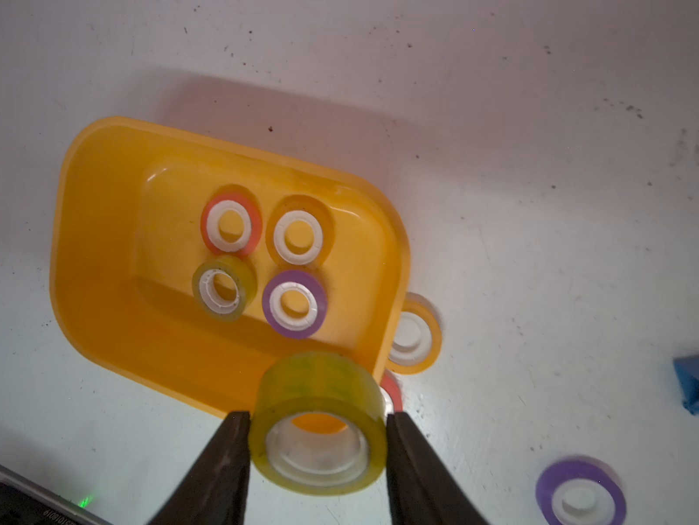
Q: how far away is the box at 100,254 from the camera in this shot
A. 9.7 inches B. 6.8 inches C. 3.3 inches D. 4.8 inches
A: A
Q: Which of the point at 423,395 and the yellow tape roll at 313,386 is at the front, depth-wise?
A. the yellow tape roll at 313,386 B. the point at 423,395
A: A
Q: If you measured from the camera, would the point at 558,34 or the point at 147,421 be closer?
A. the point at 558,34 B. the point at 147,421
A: A
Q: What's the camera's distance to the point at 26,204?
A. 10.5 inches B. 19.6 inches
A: A
